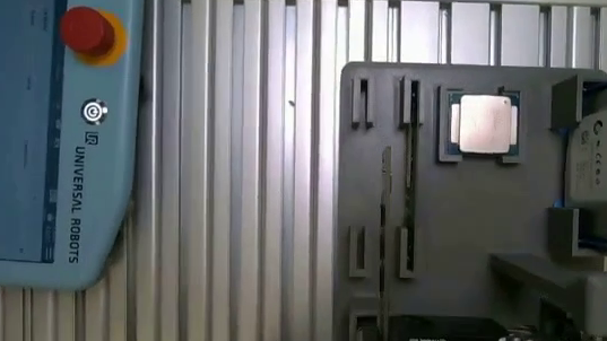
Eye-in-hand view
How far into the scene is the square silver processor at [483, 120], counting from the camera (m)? The camera is separated from the square silver processor at [483, 120] by 0.324 m.
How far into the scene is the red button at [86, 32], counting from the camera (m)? The camera is separated from the red button at [86, 32] by 0.276 m.
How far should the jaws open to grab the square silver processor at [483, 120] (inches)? To fit around the square silver processor at [483, 120], the fingers should spread 1.9 in.
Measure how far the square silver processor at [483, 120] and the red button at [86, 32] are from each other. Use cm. The real-world distance between the square silver processor at [483, 120] and the red button at [86, 32] is approximately 27.1 cm.
